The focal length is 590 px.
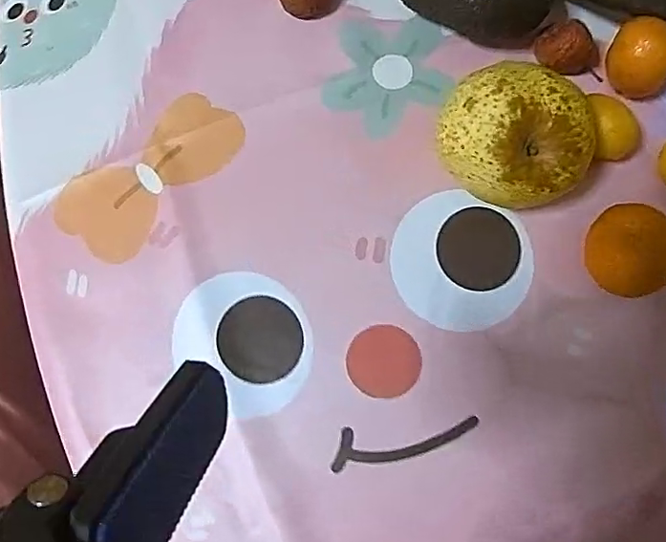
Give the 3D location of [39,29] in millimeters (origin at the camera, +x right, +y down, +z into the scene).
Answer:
(-195, -145, 321)

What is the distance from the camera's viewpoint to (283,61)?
0.994 ft

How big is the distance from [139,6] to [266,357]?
220 mm

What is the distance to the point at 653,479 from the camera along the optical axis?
0.246 m

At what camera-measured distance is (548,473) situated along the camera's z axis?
0.828 feet

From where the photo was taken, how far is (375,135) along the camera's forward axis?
29.1 cm

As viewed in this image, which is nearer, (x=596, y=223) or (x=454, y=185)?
(x=596, y=223)

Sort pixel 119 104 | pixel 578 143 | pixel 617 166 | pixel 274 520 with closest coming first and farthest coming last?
pixel 578 143 < pixel 274 520 < pixel 617 166 < pixel 119 104

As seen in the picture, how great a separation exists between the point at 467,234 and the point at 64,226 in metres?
0.211

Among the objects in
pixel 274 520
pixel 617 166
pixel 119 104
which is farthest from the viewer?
pixel 119 104

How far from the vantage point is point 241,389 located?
271mm

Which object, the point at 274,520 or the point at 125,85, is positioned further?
the point at 125,85

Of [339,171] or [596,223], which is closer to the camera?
[596,223]

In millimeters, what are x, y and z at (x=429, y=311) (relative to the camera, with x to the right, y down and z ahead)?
(45, 19, 272)

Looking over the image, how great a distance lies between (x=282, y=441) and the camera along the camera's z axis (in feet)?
0.868

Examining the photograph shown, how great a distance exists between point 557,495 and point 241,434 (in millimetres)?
150

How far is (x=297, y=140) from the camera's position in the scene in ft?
0.962

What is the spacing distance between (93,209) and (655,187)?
298 millimetres

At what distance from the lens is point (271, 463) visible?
0.863 ft

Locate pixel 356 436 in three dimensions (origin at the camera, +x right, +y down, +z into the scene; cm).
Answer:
(0.9, 7.6, 26.3)

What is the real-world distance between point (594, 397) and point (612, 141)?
0.414 ft

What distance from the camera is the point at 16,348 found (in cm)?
51.0

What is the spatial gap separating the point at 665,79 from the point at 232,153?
0.761 feet
